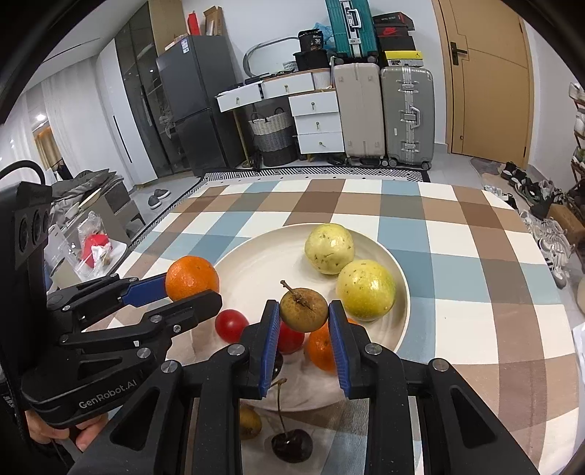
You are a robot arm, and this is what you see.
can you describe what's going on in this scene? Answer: a black gripper is reaching over a white plate of round fruit or vegetables on a table with a striped cloth. behind it is a bright room with suitcases, a white drawer unit, a dark fridge-like cabinet and a wooden door.
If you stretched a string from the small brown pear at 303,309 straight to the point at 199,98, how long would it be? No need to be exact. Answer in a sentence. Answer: My estimate is 2.4 m.
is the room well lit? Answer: yes, bright and even
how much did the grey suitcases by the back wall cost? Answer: can't tell from the photo
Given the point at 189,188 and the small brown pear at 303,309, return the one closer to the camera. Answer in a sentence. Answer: Pretty sure it's the small brown pear at 303,309.
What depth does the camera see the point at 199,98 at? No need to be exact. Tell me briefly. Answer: Roughly 1.6 m from the viewpoint.
